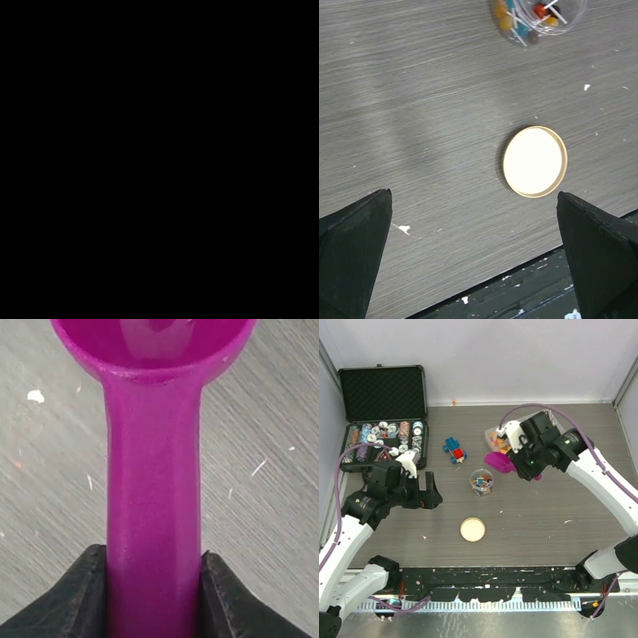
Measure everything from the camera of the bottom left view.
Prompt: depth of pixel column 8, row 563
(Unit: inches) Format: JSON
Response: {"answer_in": 14.4}

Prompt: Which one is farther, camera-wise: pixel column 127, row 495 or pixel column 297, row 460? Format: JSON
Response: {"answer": "pixel column 297, row 460"}

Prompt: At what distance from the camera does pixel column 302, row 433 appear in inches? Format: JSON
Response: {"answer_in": 14.0}

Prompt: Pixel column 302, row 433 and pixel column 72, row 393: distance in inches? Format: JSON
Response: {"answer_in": 6.0}

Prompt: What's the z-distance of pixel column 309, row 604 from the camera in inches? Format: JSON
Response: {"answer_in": 15.4}

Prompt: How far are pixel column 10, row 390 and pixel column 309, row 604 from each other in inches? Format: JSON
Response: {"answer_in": 10.3}

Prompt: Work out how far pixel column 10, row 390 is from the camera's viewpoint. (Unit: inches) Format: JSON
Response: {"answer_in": 13.1}

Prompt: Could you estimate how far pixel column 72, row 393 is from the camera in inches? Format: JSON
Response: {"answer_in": 13.3}

